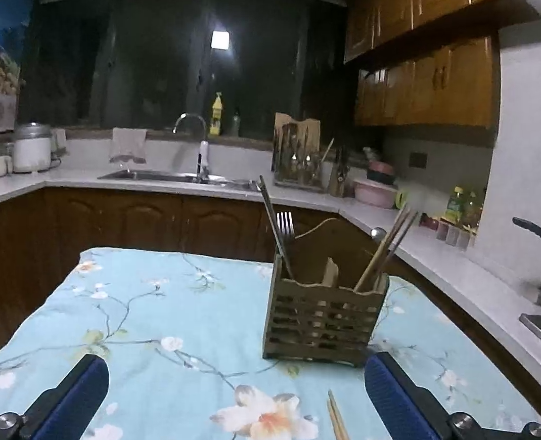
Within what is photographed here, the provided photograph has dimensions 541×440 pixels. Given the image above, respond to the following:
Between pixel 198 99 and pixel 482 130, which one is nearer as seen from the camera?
pixel 482 130

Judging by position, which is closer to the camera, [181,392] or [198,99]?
[181,392]

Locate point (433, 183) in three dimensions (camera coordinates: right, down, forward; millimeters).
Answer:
(898, -225, 1557)

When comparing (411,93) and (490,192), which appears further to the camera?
(411,93)

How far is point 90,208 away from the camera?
4.224 feet

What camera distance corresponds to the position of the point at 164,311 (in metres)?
0.450

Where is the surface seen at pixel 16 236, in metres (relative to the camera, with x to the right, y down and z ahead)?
(-1.080, 0.027, 1.020)

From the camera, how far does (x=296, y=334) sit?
1.254 ft

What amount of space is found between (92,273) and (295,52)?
6.514ft

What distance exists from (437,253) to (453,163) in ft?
2.415

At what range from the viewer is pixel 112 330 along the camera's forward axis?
1.222 ft

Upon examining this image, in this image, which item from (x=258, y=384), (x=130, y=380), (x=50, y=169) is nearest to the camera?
(x=130, y=380)

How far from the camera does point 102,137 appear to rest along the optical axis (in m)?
1.735

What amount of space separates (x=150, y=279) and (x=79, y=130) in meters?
1.685

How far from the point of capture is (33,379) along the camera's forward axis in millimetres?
240

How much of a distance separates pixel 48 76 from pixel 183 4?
1.095 m

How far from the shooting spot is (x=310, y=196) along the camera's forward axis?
1634 millimetres

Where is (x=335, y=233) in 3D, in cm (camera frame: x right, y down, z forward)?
(8.9, 1.7, 42.0)

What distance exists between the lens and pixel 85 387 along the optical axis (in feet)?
0.245

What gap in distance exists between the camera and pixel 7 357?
0.826 feet

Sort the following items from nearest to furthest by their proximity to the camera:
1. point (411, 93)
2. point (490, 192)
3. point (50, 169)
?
1. point (490, 192)
2. point (411, 93)
3. point (50, 169)

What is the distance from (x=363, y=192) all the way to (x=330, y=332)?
1.527m

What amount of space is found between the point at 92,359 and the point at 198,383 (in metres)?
0.268
